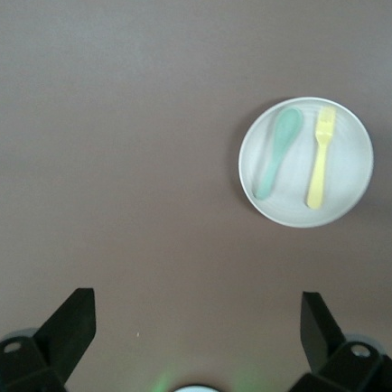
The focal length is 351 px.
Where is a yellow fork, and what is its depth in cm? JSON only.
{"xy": [320, 169], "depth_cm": 54.3}
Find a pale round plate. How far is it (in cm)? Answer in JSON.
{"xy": [299, 204], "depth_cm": 56.4}
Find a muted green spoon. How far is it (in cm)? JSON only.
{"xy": [275, 153], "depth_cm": 54.1}
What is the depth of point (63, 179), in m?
0.567
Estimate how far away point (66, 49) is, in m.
0.513
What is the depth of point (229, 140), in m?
0.546
